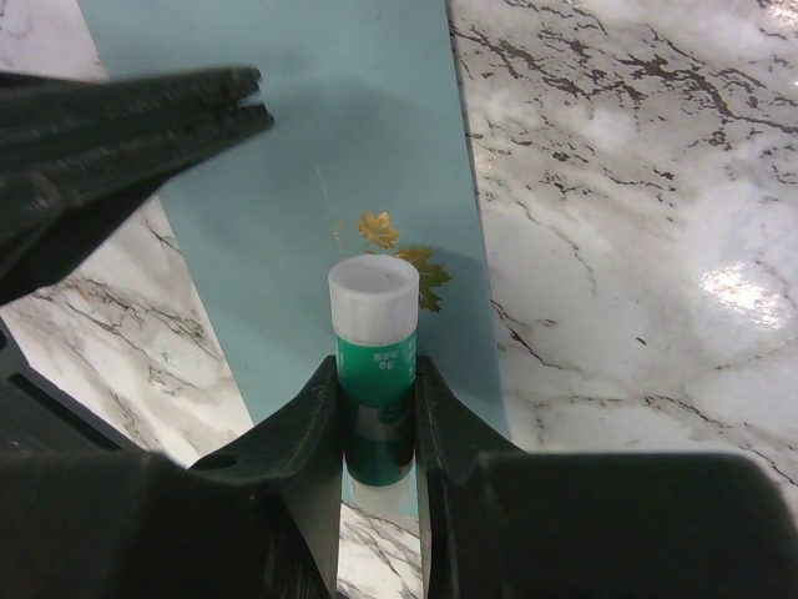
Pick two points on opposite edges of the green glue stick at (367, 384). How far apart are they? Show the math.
Real size ≈ 1.7 cm
Edges: (341, 384), (412, 384)
Size in pixels = 412 - 341 = 71 px
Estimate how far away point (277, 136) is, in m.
0.14
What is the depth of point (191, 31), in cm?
13.1
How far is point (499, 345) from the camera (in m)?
0.14
